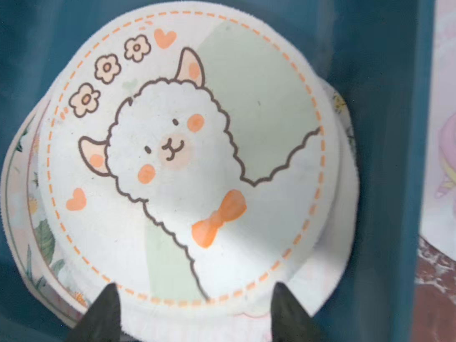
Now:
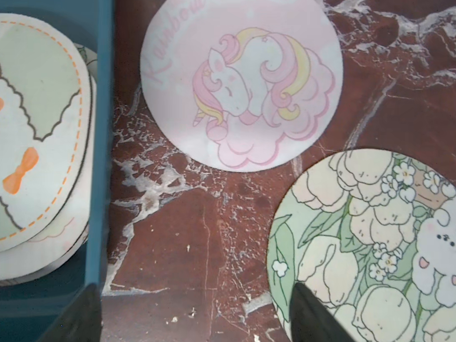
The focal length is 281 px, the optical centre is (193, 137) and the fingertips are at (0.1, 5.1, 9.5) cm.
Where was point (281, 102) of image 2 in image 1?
out of view
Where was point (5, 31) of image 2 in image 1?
[213, 28]
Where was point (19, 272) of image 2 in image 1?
out of view
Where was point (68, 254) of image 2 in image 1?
out of view
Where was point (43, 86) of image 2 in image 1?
[260, 110]
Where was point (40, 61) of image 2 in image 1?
[258, 75]
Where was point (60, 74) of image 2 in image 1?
[287, 99]
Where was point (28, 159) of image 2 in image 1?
[229, 206]
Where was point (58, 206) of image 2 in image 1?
[270, 287]
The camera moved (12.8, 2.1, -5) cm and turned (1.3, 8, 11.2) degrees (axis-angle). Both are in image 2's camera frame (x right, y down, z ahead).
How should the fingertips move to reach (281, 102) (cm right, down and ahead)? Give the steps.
In image 1: out of view, so can't triangulate
Estimated depth ≈ 24.8 cm
Right of the camera ≈ 7.8 cm
Down from the camera ≈ -2.9 cm
From the fingertips = (right, down, depth) − fingertips = (7.8, -2.9, 24.8) − (0.1, 5.1, 9.5) = (7.7, -8.0, 15.3) cm
Between the fingers? no
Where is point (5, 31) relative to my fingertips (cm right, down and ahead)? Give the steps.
In image 1: (213, 28)
Lens distortion: small
Corrected for the turn = (213, 28) rotated by (-1.3, -8, -11.2) degrees = (153, 37)
Parallax in x = 153 − 5 = 148 px
Pixels from centre = 153 − 193 = -40 px
Depth = (focal length × move right − pixels from centre × move ahead) ÷ parallax = (281 × 12.8 − (-40) × (-5)) ÷ 148 = (3596.8 − 200) ÷ 148 = 3396.8 ÷ 148 = 23.0 cm
Right of the camera ≈ -15.4 cm
Down from the camera ≈ -8.1 cm
From the fingertips = (right, down, depth) − fingertips = (-15.4, -8.1, 23.0) − (0.1, 5.1, 9.5) = (-15.5, -13.2, 13.5) cm
Between the fingers? no
